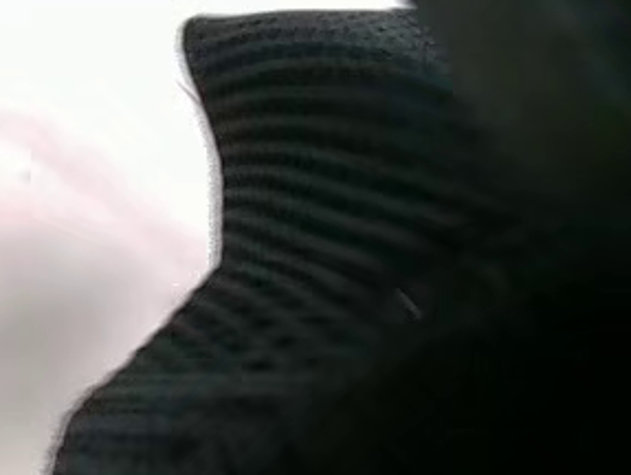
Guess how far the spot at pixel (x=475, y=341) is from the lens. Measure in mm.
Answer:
67 mm
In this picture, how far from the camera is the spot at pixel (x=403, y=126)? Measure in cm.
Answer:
7.7 cm
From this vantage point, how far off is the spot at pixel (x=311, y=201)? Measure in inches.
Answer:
3.1 in
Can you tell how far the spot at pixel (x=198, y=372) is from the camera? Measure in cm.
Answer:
6.9 cm
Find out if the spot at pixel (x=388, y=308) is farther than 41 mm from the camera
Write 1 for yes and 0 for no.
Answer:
1
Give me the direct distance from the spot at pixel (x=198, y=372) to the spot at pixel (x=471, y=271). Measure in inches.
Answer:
0.9 in
